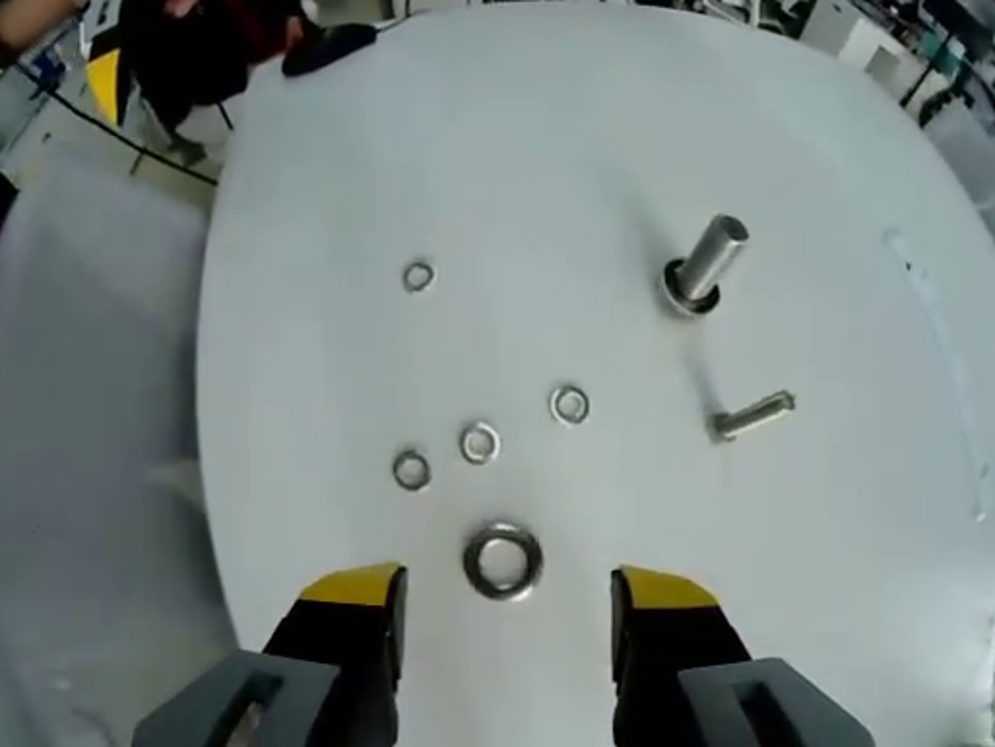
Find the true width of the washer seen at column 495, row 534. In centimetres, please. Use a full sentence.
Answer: The real width of the washer seen at column 495, row 534 is roughly 3.5 centimeters.
